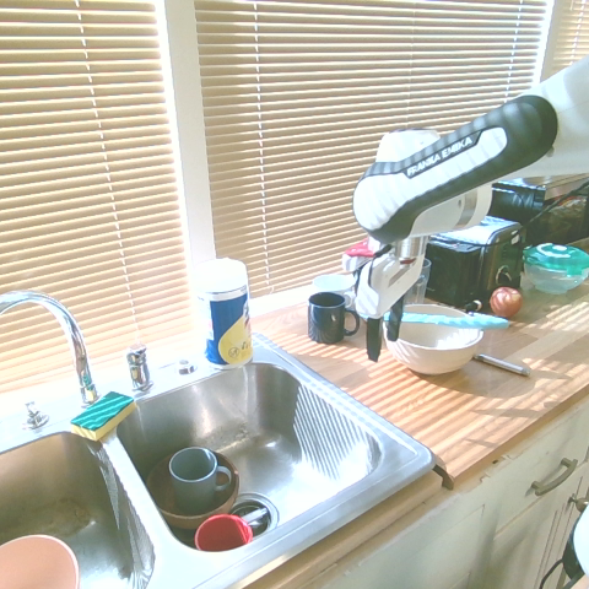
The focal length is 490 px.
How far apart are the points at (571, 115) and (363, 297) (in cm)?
34.5
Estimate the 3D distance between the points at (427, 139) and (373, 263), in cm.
17.7
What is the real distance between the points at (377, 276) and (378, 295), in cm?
2.6
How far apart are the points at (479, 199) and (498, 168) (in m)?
0.16
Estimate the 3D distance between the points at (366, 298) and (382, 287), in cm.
2.8
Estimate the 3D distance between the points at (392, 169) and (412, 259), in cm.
21.9
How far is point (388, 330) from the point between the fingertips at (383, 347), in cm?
4.3
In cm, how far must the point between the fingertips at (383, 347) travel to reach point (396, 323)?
5.1
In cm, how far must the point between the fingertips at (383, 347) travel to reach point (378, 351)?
5.5
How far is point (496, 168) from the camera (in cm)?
45.1
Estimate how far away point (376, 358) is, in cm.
77.9
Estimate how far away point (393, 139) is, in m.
0.67
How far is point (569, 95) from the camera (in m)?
0.41
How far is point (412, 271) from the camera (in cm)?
80.0
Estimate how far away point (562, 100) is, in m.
0.41
